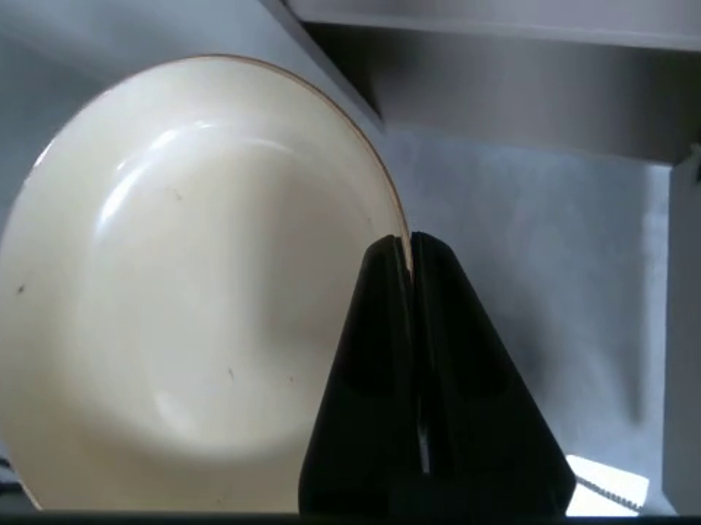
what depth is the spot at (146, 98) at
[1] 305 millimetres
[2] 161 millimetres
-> 2
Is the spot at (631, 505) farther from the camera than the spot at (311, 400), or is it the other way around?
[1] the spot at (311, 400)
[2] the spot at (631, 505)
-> 2
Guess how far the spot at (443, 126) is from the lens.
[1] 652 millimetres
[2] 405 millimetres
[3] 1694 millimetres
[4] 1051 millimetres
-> 1
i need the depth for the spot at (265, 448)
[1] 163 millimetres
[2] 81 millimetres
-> 1
